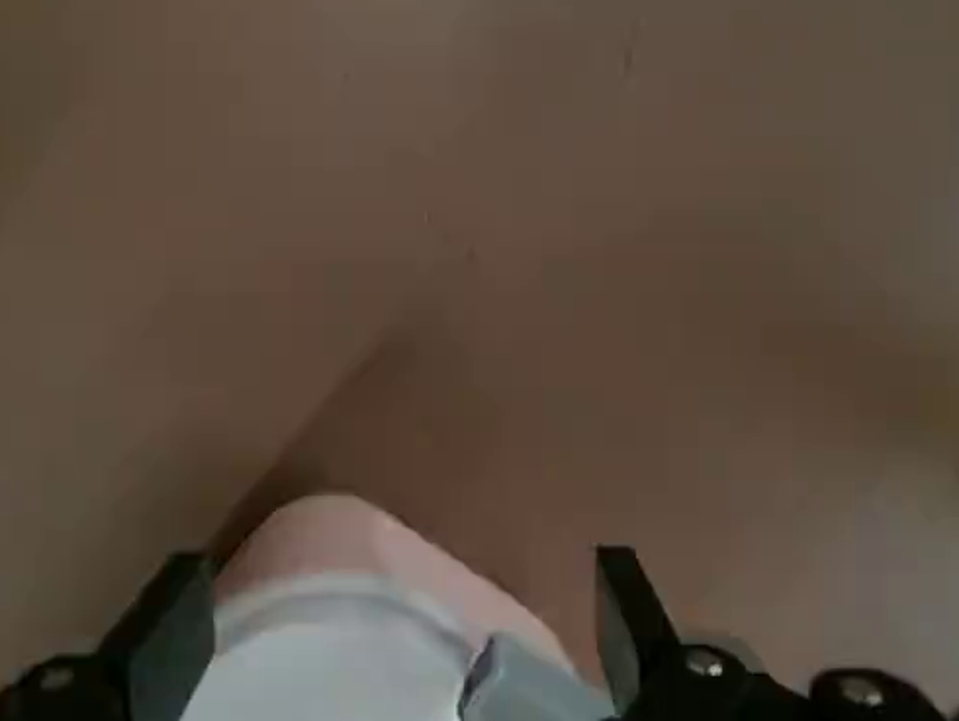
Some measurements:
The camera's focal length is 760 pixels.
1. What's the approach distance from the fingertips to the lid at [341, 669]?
9.2 cm.
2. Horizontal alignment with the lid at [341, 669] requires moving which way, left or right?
Left.
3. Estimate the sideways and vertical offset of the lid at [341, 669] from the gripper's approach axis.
Left by 2.9 cm, down by 8.4 cm.
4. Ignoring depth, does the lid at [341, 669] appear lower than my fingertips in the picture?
Yes.
